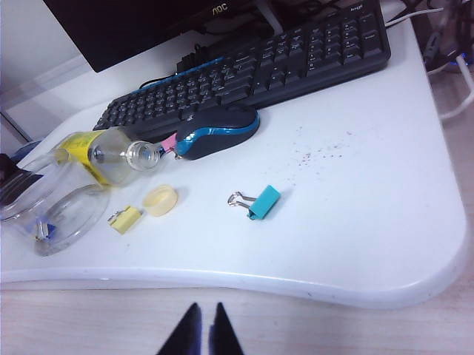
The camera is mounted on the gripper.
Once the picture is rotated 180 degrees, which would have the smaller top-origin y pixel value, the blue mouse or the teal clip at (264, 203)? The teal clip
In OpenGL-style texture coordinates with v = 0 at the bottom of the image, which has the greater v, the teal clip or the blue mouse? The blue mouse
